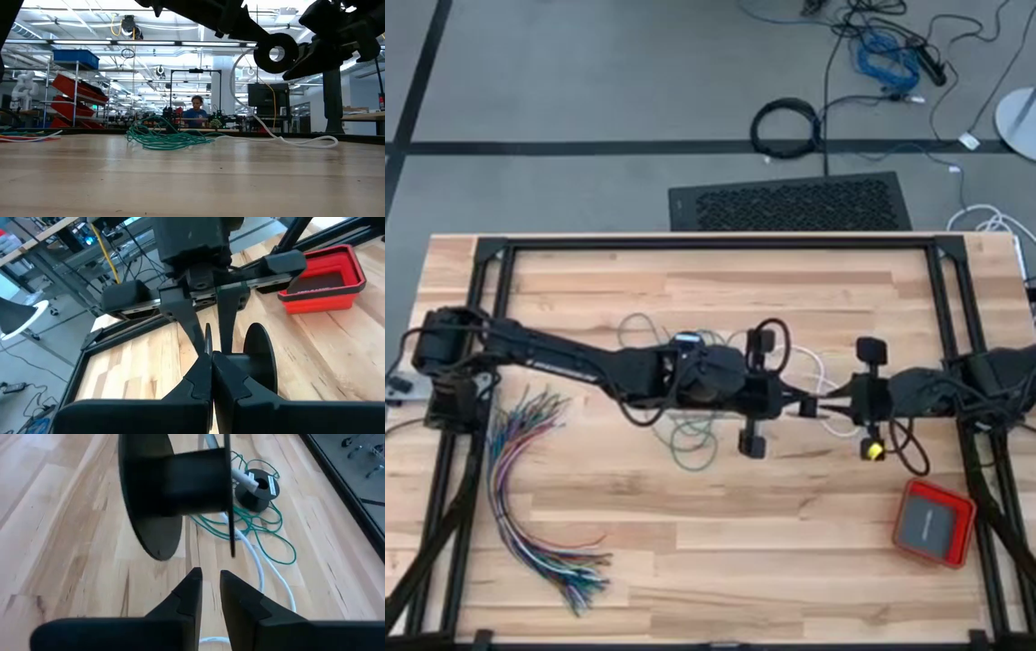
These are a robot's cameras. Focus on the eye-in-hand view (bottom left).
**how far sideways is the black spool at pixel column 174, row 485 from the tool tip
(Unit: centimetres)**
1.8 cm left

